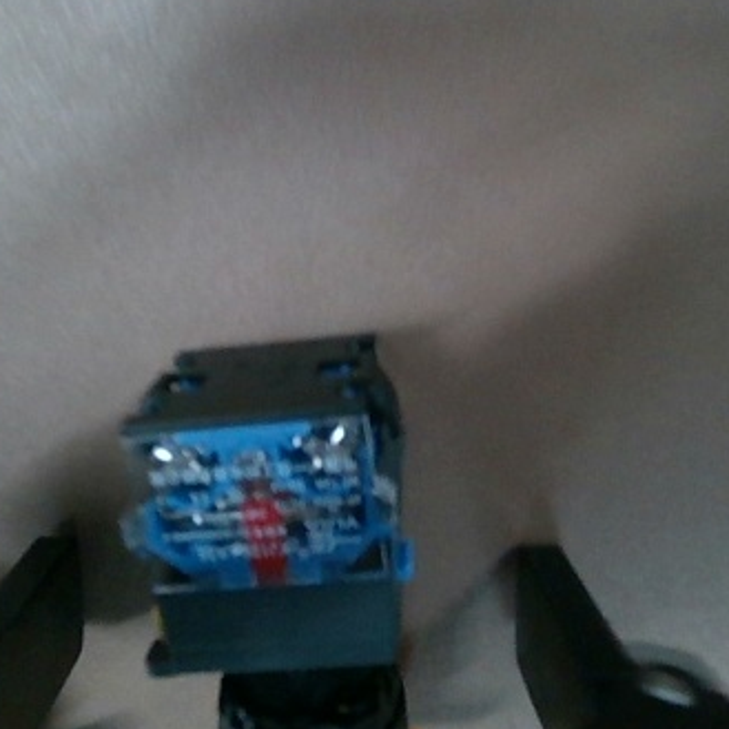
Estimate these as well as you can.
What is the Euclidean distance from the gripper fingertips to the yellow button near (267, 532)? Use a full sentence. The gap between the jaw tips and the yellow button near (267, 532) is about 0.057 m.
